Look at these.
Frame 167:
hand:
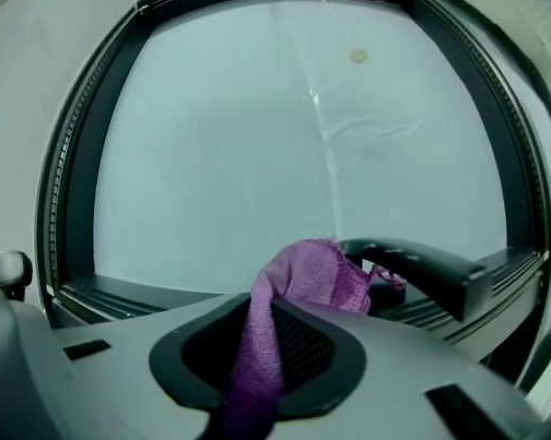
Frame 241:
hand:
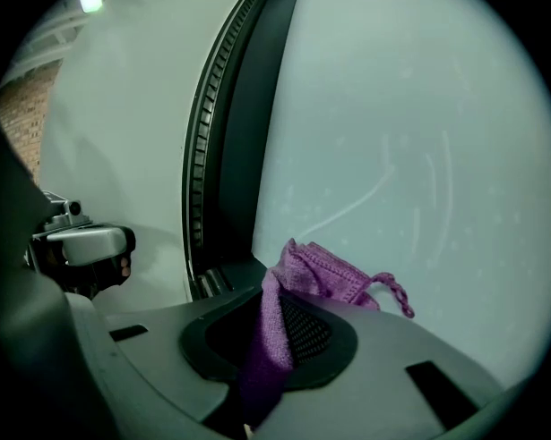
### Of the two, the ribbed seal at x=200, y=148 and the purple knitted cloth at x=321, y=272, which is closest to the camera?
The purple knitted cloth

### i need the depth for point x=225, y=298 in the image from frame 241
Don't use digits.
Eight centimetres

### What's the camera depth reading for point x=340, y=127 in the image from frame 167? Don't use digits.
Nineteen centimetres

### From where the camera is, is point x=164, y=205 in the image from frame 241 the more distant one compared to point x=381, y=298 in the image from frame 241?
Yes

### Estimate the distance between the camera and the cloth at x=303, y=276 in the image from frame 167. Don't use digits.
Eleven centimetres

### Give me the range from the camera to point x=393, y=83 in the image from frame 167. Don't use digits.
Nineteen centimetres

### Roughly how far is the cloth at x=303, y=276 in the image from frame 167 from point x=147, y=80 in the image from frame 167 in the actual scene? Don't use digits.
Forty-four centimetres

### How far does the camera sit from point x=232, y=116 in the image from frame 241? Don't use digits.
Thirteen centimetres

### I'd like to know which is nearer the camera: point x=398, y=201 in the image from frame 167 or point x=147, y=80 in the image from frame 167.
Point x=398, y=201 in the image from frame 167

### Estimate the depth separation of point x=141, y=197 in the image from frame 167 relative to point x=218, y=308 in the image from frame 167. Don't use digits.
Twelve centimetres

